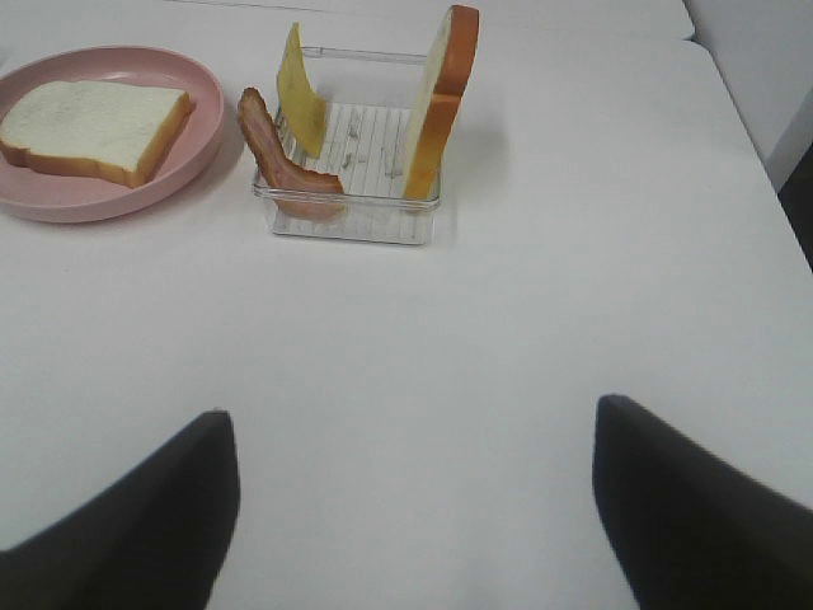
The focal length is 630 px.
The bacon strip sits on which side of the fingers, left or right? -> left
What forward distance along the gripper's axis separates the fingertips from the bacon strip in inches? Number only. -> 14.1
